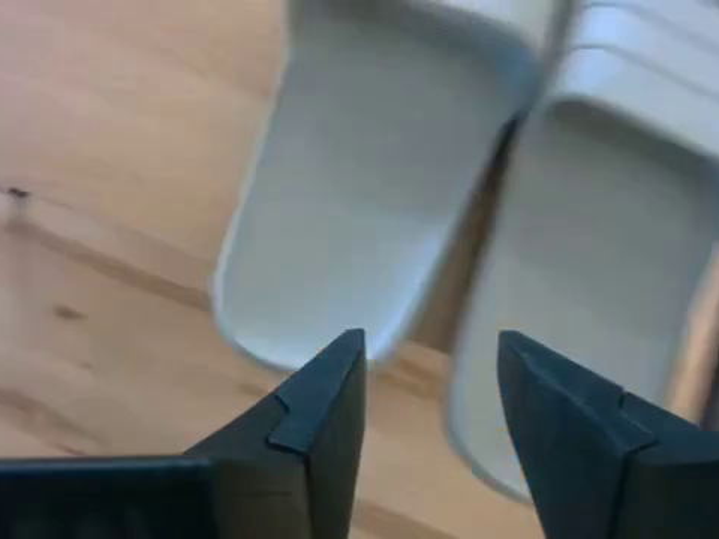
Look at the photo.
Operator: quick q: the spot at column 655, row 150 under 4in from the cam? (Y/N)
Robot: N
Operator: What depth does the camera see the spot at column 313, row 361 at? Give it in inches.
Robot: The spot at column 313, row 361 sits about 3.5in away.
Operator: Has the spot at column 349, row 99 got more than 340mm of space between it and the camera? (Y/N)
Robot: N
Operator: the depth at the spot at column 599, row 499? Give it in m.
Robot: Roughly 0.062m from the viewpoint.
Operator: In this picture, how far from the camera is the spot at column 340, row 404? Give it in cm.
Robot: Roughly 7.6cm.
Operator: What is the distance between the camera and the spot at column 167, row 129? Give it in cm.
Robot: Depth: 22.4cm.
